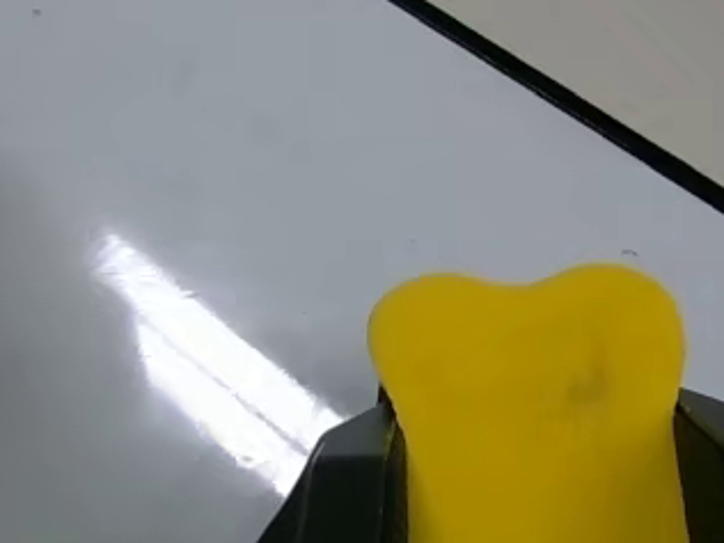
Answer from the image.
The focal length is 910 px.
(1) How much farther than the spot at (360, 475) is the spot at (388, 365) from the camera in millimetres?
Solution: 21 mm
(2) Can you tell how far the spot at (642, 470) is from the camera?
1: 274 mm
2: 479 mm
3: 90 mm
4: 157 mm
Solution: 3
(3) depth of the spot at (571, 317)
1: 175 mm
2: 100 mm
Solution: 2
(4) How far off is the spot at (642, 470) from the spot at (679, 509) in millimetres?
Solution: 5 mm
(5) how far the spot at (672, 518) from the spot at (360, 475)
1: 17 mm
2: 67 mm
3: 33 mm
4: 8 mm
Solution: 3
